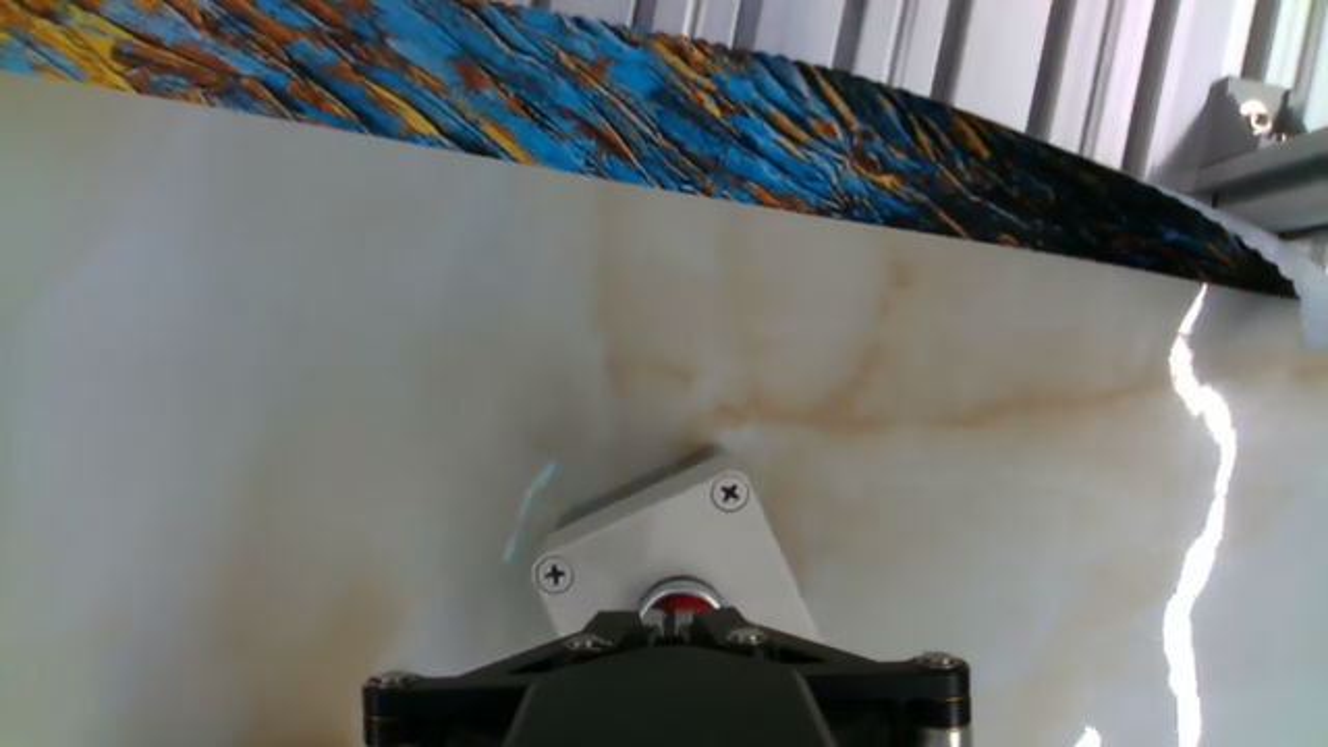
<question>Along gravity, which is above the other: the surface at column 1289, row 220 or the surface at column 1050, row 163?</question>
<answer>surface at column 1289, row 220</answer>
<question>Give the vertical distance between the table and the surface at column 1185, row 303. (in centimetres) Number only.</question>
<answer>0</answer>
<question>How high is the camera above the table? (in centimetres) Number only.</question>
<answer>37</answer>
